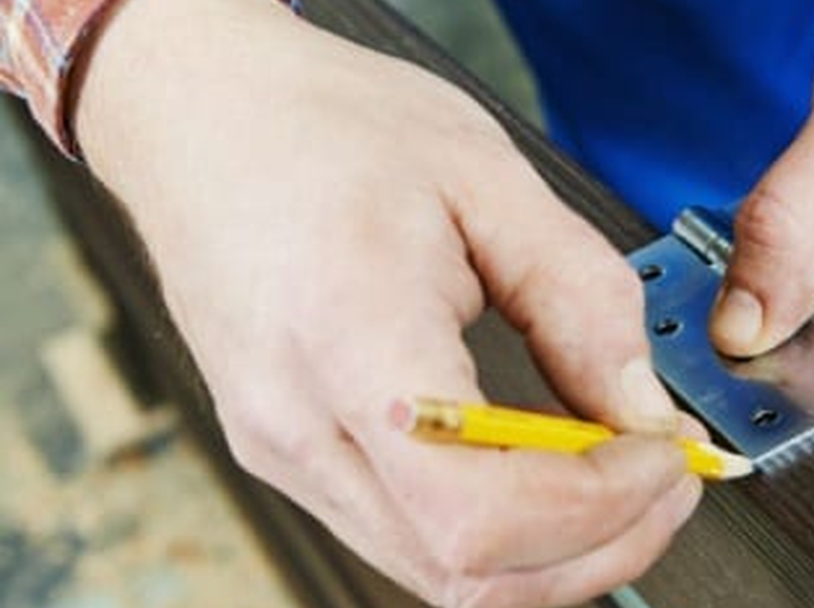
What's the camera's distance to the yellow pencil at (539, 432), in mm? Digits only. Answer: 484
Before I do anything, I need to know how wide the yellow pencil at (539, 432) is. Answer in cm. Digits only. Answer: 0.7
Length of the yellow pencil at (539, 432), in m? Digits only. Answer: 0.072
